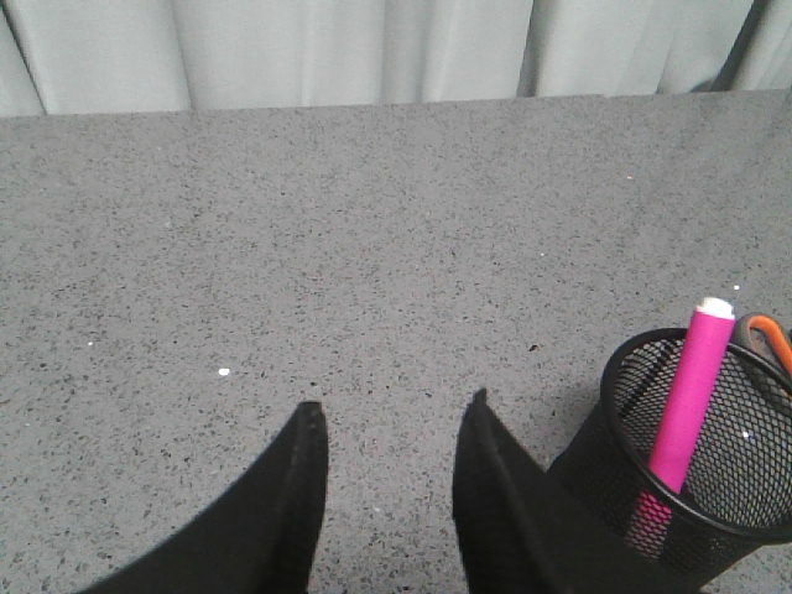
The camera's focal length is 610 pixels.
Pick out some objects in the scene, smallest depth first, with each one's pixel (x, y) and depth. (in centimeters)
1. pink marker: [708, 334], 24.0 cm
2. black mesh pen holder: [735, 499], 27.6 cm
3. orange scissors: [760, 333], 39.9 cm

